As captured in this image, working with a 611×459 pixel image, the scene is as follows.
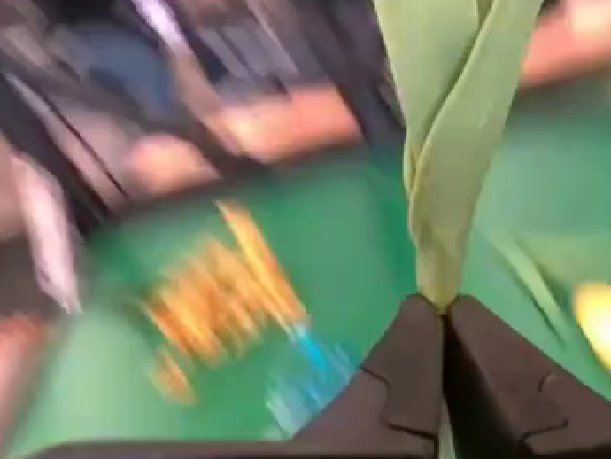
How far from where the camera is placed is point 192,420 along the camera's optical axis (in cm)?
45.5

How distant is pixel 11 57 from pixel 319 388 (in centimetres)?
45.8

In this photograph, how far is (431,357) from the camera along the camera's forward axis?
3.04 inches

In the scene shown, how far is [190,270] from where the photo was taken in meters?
0.617

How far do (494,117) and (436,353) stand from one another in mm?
42

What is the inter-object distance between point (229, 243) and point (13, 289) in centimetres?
28.7

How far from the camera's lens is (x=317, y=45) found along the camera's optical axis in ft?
1.401

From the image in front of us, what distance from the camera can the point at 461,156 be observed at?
0.312 ft

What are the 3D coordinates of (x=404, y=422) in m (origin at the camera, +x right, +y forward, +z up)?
(0.011, 0.061, -0.021)

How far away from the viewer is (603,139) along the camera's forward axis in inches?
21.21

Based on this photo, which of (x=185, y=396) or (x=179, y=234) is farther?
(x=179, y=234)

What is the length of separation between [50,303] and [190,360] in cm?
24.3

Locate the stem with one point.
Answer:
[434,279]

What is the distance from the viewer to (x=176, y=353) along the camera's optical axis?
524 mm

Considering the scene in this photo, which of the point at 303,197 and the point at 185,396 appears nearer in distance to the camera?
the point at 185,396

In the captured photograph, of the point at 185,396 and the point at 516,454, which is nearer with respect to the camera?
the point at 516,454

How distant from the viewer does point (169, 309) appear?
22.77 inches

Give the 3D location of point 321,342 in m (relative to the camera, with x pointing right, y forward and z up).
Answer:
(0.014, 0.468, -0.092)
